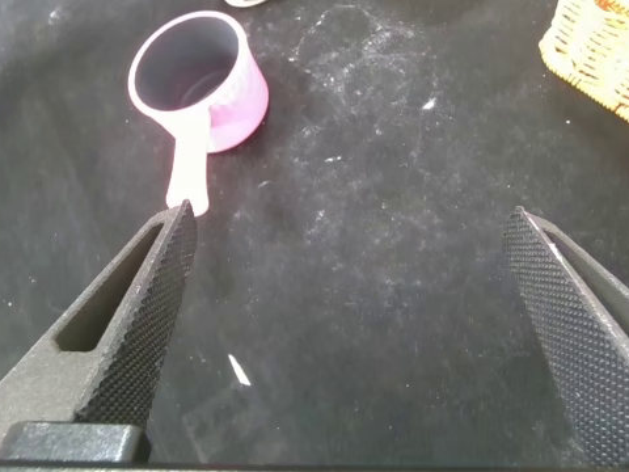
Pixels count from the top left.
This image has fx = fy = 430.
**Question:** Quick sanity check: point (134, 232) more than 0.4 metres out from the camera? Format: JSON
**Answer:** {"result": false}

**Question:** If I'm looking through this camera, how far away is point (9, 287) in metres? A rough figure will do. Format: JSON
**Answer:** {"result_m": 0.33}

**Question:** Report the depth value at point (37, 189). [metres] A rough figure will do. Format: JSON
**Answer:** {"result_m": 0.36}

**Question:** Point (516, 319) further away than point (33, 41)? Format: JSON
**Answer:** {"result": false}

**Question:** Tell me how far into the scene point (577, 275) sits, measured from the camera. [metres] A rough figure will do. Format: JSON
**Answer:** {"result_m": 0.10}

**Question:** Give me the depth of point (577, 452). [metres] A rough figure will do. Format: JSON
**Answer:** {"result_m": 0.19}

